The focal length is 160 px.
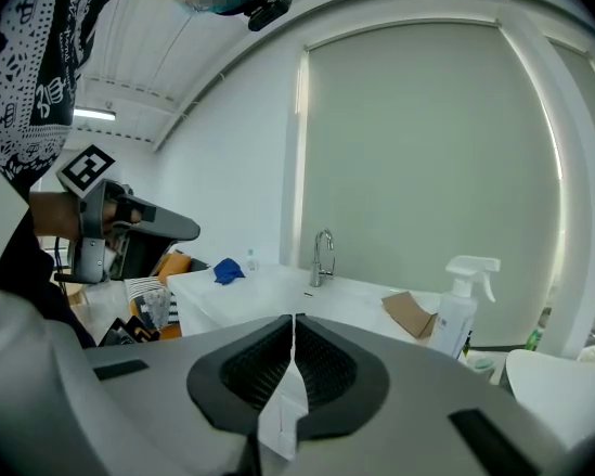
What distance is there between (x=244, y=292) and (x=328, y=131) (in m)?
1.02

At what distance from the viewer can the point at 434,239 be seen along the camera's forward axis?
0.64 meters

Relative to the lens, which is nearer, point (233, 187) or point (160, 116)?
point (233, 187)

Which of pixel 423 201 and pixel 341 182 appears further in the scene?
pixel 341 182

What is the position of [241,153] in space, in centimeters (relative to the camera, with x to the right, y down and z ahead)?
(-42.0, -63.2, 108.6)

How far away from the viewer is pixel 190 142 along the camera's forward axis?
1686 millimetres

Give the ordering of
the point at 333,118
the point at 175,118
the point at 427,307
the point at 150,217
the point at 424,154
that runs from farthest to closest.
the point at 175,118 → the point at 333,118 → the point at 424,154 → the point at 427,307 → the point at 150,217

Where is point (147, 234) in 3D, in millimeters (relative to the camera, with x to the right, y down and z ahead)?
(-186, -3, 158)

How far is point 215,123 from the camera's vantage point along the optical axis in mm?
1340

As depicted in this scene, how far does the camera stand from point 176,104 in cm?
179.1

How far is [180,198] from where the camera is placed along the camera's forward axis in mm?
1785

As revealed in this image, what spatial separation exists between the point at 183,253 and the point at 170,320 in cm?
105.5

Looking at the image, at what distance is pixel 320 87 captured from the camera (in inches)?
35.51

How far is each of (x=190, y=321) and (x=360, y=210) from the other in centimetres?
97.0

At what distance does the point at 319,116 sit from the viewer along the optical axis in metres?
0.93

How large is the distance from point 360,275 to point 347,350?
33.56 inches

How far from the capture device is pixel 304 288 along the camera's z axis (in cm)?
70.5

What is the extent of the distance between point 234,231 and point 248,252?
328 millimetres

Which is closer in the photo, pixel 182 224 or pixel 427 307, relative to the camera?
pixel 182 224

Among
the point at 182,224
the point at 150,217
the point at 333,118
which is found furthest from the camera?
the point at 333,118

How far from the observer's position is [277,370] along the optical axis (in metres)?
0.09

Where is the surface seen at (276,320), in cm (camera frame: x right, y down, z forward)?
(-1.3, 5.5, 10.0)

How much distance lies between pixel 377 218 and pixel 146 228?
873mm
